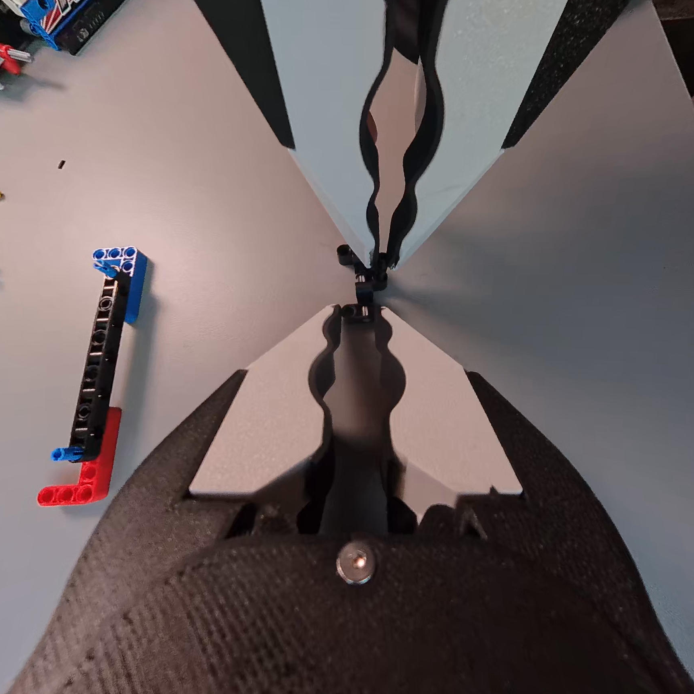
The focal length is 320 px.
how far away is the spot at x=461, y=184 from the camera in this shot -> 9.8 cm
In the actual world, the spot at x=242, y=201 is how far from the spot at x=461, y=184? -> 12.9 cm
Checking: how far is the spot at x=225, y=143 from my camera right now? -> 19.4 cm
I want the depth gap: how far behind the spot at x=242, y=201 is the spot at x=63, y=7? -> 3.7 cm
Give the depth of the spot at x=669, y=102 relative to the camera. -> 17.6 cm
what is distance between the spot at x=225, y=143 and the spot at x=63, y=7 -> 15.8 cm
What's the range from the camera to the spot at x=156, y=353? -> 16.1 cm
